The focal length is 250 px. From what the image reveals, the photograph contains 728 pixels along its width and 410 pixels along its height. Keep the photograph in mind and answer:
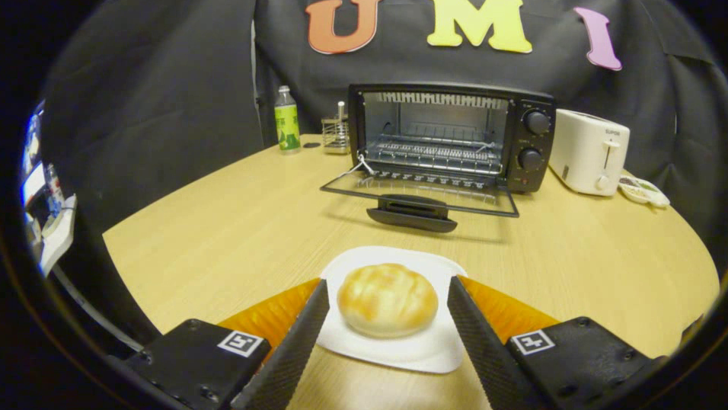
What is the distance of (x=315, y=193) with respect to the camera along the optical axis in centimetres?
42.2

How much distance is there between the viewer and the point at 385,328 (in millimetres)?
157

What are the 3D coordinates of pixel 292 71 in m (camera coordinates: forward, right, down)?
(0.769, -0.288, -0.569)

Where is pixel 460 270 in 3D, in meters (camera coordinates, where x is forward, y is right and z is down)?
(0.225, 0.095, 0.078)

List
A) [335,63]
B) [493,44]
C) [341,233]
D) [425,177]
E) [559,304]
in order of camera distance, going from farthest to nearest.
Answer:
[335,63], [493,44], [425,177], [341,233], [559,304]

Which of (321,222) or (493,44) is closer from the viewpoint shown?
(321,222)

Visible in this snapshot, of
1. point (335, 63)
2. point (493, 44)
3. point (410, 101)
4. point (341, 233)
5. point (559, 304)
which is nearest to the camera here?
point (559, 304)

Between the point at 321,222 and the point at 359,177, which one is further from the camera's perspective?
the point at 359,177

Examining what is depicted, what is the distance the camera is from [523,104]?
269 millimetres

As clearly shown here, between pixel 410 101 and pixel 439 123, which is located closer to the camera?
pixel 410 101

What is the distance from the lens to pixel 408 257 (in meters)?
0.26

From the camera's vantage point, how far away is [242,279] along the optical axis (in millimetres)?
243

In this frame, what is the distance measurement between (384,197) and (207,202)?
359 millimetres

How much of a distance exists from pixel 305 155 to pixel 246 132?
0.44 m

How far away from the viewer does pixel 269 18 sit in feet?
2.09

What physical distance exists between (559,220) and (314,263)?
0.35 metres

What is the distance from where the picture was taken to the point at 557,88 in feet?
1.65

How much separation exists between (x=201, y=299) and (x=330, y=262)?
16.7cm

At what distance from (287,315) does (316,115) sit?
34.04 inches

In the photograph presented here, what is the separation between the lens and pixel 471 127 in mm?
506

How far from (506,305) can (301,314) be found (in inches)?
3.98

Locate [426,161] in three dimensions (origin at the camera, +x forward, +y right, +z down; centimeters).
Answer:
(44.1, 11.7, -9.3)

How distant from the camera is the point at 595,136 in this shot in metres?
0.27
